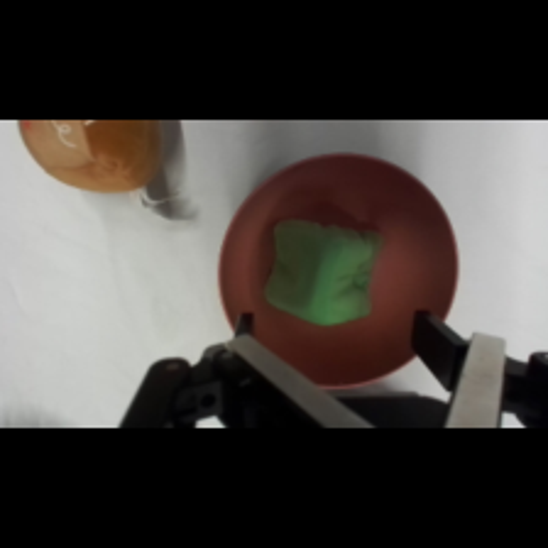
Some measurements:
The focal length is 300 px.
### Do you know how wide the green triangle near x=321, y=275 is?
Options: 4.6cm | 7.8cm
7.8cm

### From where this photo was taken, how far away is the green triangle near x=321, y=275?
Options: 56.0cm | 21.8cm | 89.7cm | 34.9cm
21.8cm

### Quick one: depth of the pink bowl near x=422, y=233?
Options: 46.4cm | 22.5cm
22.5cm

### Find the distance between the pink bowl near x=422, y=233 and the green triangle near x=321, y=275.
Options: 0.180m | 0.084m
0.084m

